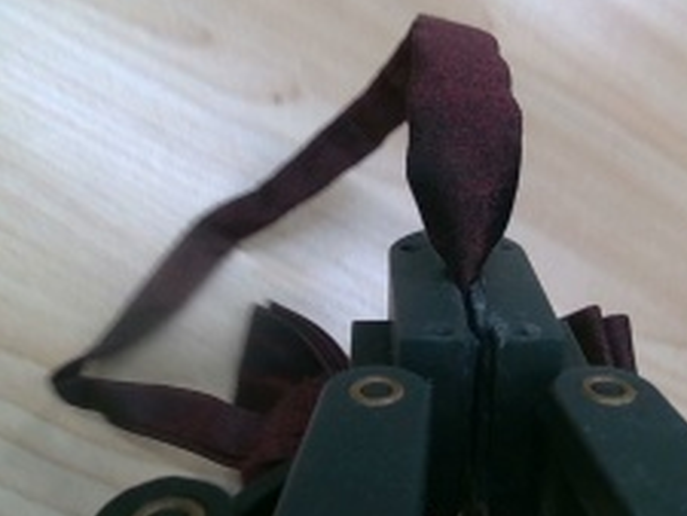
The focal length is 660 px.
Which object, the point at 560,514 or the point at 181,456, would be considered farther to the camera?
the point at 181,456

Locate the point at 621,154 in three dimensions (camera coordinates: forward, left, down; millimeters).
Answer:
(236, -102, -38)

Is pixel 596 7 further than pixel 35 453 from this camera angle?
Yes

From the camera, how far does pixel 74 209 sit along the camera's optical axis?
0.20 meters

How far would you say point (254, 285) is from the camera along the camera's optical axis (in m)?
0.21

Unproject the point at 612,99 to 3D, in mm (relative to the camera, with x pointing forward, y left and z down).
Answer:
(239, -100, -59)

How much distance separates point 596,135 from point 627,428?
0.19m

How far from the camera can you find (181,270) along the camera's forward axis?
0.20 metres

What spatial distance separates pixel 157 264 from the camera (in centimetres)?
20.3

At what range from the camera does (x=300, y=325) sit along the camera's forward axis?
206 millimetres

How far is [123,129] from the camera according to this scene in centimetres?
20.8

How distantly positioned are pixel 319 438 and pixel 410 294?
0.105ft

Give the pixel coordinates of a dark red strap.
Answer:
(462, 148)

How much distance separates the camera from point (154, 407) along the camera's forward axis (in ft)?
0.64

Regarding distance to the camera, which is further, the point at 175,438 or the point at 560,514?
the point at 175,438

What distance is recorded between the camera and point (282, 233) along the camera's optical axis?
0.691ft

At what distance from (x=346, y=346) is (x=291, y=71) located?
0.09 m

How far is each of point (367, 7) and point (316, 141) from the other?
53 millimetres
